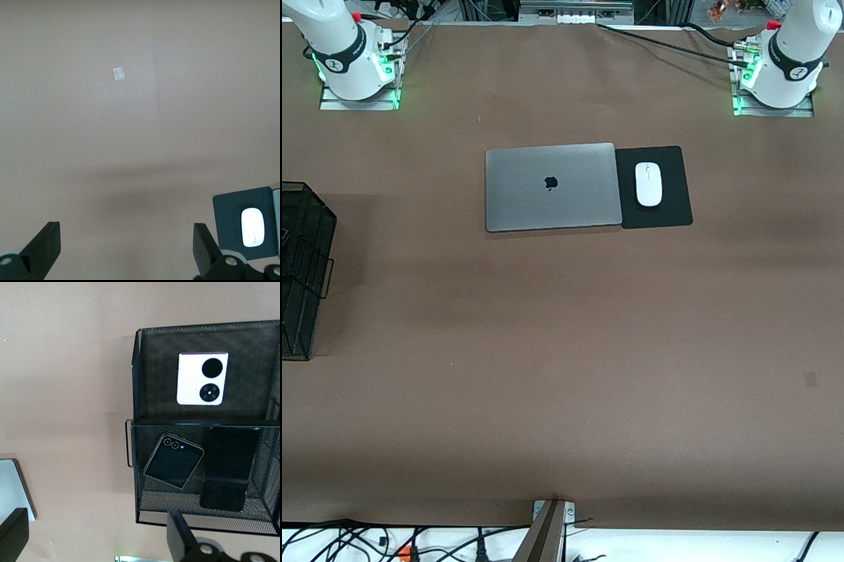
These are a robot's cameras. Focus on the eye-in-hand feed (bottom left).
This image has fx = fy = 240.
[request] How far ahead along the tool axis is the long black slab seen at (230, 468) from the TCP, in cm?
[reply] ~20.8 centimetres
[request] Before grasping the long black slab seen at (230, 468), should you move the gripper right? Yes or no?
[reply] yes
